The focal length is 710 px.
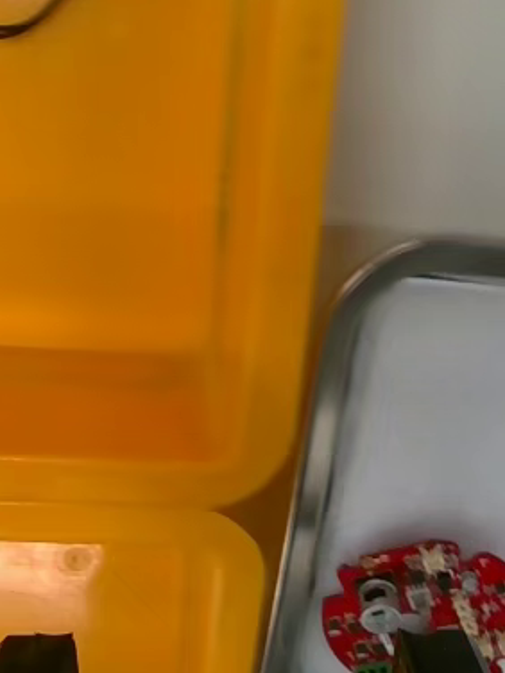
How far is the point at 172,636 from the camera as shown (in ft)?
1.023

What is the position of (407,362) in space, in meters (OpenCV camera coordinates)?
(0.059, 0.010, 0.269)

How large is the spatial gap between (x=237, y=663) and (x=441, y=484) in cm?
11.0

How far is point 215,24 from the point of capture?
21.9 centimetres

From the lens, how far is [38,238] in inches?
9.47

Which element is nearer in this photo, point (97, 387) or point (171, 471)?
point (171, 471)

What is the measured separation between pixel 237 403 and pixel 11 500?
7.2cm

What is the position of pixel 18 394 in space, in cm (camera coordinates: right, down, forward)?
(-7.7, 1.9, 23.1)

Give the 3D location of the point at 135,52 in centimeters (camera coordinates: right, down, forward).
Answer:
(-3.7, -9.0, 22.0)

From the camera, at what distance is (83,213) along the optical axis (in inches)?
9.39

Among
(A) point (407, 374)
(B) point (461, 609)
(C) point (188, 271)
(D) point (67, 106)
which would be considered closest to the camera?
(D) point (67, 106)

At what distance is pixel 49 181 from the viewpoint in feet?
0.766

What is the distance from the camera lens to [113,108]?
8.92 inches

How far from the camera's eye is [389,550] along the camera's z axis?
29.4 cm

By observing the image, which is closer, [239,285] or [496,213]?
[239,285]

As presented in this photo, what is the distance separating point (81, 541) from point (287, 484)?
0.303 feet

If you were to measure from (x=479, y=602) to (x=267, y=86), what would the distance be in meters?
0.232

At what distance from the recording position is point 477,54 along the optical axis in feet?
0.755

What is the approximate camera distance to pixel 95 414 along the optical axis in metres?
0.224

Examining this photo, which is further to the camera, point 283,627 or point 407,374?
point 283,627

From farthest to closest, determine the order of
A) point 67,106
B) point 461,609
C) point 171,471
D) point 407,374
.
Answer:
point 461,609
point 407,374
point 67,106
point 171,471

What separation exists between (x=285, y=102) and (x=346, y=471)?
0.163 meters

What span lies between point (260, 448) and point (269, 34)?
11.1 cm
